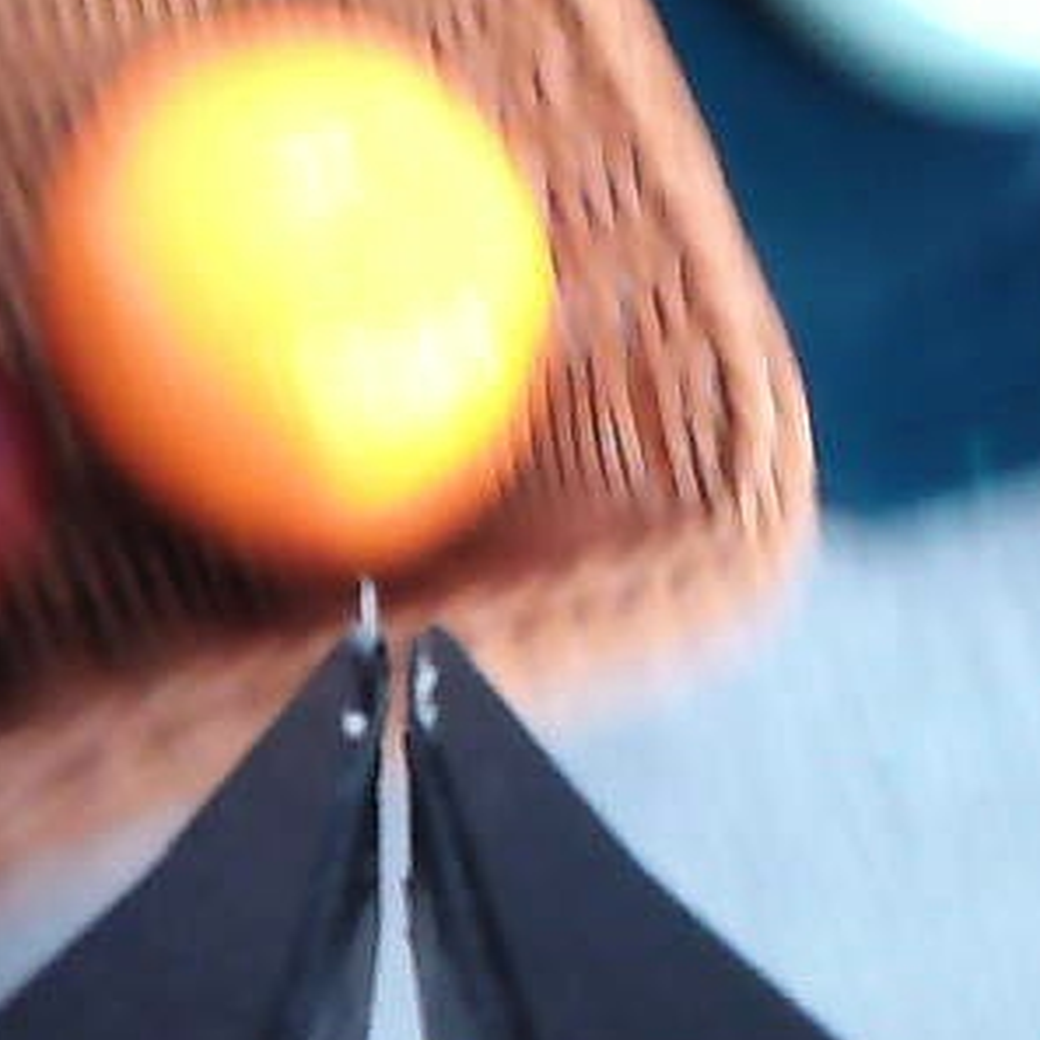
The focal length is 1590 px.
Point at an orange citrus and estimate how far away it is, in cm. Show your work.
Pixel: (299, 281)
Edge pixels: (72, 151), (525, 418)
Apparent size = √((525 - 72)² + (418 - 151)²) = 526 px
Physical size ≈ 7.7 cm
Depth = focal length · physical size / apparent size = 1590 · 7.7 / 526 = 23.3 cm
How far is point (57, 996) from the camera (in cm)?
7.8
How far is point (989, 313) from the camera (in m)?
0.33
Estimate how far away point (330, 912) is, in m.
0.09
